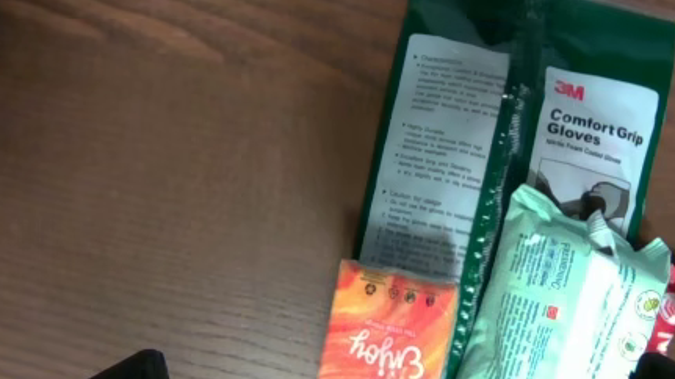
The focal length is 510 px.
point x=169, y=154 depth (from camera):
25.6 cm
depth at point x=133, y=158:
25.7 cm
further back: point x=248, y=339 or point x=578, y=304:
Point x=248, y=339
depth of point x=30, y=259:
25.6 cm
camera range to point x=207, y=243:
25.1 cm
measured distance point x=578, y=304 to point x=248, y=339:
15.1 cm
spatial distance point x=19, y=28 to point x=133, y=158:
8.6 cm
3D dist point x=169, y=154 to point x=207, y=243:
4.7 cm
